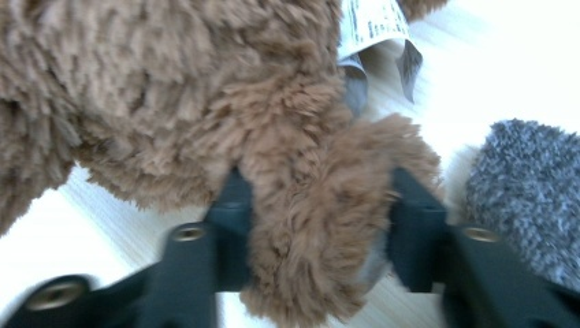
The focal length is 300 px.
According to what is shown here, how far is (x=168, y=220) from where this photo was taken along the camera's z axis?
16.4 centimetres

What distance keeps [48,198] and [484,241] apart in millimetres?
216

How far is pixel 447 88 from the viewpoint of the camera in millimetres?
174

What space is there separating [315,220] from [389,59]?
0.458 ft

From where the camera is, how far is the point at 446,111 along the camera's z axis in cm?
16.9

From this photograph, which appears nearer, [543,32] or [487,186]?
[487,186]

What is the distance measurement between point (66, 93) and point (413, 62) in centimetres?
17.5

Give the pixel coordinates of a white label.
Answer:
[372,21]

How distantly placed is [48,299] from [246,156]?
0.05m

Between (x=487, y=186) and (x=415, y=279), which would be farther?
(x=487, y=186)

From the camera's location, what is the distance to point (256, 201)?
0.08 meters

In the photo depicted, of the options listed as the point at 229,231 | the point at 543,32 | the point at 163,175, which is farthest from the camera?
the point at 543,32

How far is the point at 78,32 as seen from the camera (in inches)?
2.94

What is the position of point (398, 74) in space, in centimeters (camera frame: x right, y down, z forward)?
(6.6, -5.4, 17.9)

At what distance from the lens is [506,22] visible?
18.4cm

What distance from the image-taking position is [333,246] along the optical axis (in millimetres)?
80

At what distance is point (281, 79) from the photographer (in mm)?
90

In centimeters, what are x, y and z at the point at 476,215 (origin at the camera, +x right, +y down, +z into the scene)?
(8.1, 2.2, 12.7)
